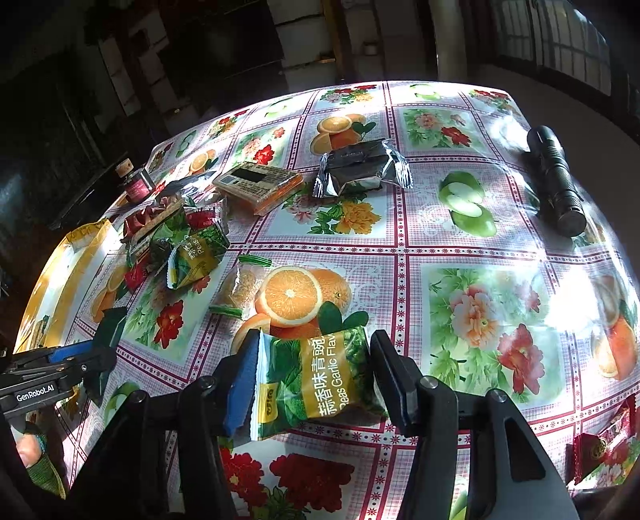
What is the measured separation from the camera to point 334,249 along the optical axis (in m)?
0.181

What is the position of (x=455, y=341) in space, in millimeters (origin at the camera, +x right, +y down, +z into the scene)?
(76, 39, 116)

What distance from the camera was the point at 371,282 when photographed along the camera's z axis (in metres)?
0.156

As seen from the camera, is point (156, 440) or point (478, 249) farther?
point (478, 249)

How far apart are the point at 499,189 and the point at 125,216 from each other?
57.4cm

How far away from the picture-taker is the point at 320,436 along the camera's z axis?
0.337 ft

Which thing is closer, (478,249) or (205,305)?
(478,249)

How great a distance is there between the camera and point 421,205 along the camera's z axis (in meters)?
0.191

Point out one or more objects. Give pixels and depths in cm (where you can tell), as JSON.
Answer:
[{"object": "flashlight", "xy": [556, 184]}, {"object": "pea bag", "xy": [316, 380], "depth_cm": 9.9}]

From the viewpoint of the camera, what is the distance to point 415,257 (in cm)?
16.0

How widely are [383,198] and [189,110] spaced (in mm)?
2824

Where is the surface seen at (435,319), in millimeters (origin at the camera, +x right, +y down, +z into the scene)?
(67, 28, 128)

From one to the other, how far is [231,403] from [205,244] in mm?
142

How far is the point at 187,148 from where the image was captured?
42.6cm

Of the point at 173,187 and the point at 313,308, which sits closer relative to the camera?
the point at 313,308

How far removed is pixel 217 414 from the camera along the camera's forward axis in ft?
0.204

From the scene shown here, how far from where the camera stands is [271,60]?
1.557 metres

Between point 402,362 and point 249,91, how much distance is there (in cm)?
256.7
